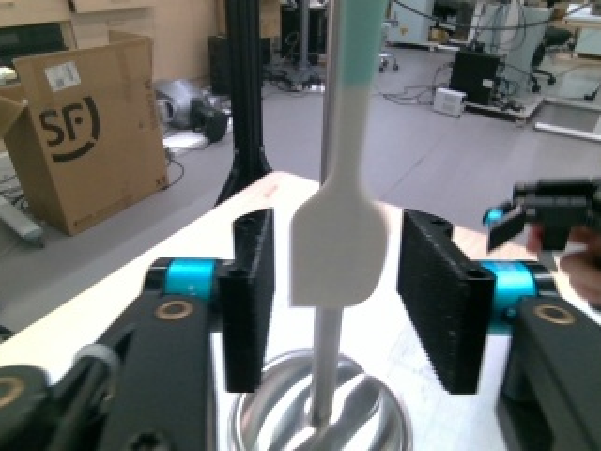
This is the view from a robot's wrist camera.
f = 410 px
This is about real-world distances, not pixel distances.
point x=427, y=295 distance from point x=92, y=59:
1.69 metres
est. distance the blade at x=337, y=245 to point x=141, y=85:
1.77 metres
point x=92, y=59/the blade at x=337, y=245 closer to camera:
the blade at x=337, y=245
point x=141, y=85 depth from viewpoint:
1.68 metres
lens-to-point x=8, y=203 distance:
1.68 metres
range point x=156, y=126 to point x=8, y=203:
0.69 metres
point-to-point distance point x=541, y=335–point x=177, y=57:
3.42 metres
